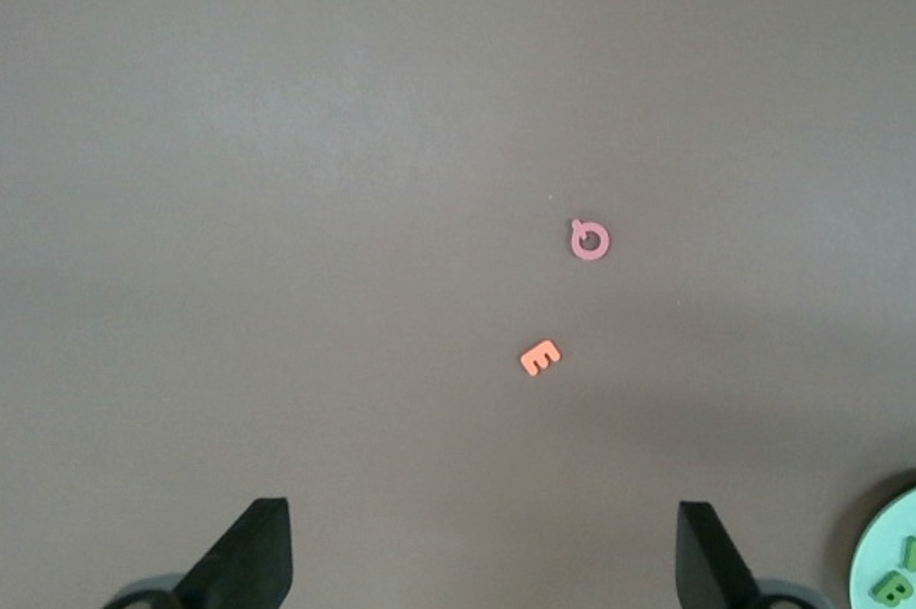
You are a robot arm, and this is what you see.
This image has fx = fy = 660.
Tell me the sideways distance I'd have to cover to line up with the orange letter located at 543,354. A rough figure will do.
From here, 27 mm to the right.
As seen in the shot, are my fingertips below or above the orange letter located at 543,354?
In the shot, the fingertips are below the orange letter located at 543,354.
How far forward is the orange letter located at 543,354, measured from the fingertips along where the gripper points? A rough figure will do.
The orange letter located at 543,354 is 421 mm ahead.
